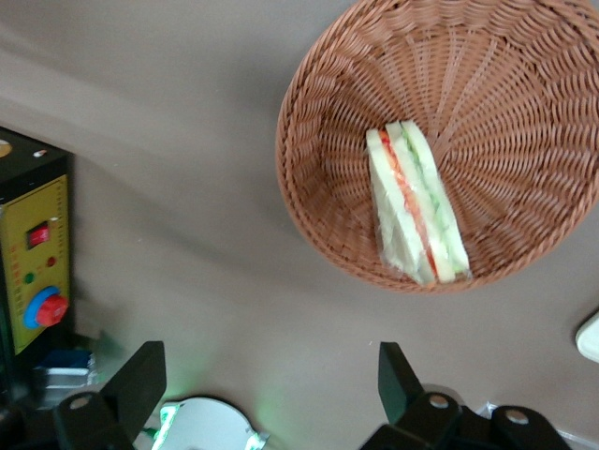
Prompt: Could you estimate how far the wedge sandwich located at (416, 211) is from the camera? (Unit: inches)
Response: 12.1 inches

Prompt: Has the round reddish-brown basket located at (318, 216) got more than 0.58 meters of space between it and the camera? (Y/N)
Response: N

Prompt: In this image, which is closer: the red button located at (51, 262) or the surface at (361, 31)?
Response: the surface at (361, 31)

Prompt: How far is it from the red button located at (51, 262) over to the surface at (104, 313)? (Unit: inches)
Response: 5.5 inches

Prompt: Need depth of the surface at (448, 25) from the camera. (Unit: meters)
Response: 0.308 meters

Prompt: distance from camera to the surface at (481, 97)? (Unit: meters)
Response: 0.333 meters

